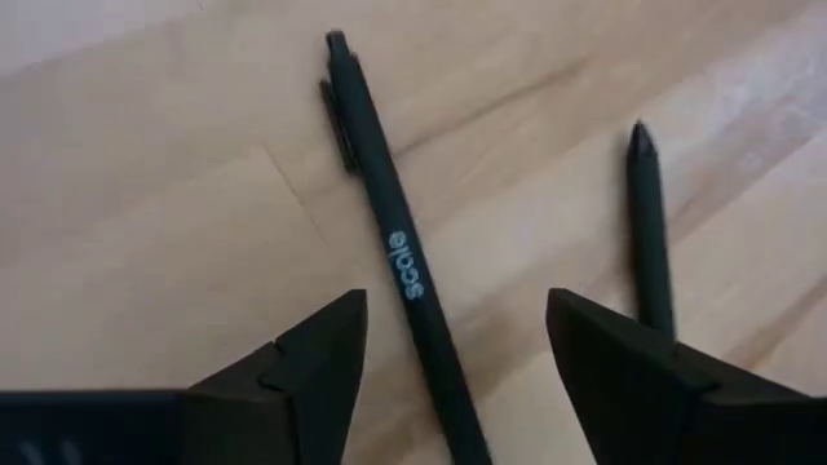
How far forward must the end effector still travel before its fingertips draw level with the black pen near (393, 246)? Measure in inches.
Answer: 0.7 in
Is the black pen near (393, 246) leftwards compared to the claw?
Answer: yes
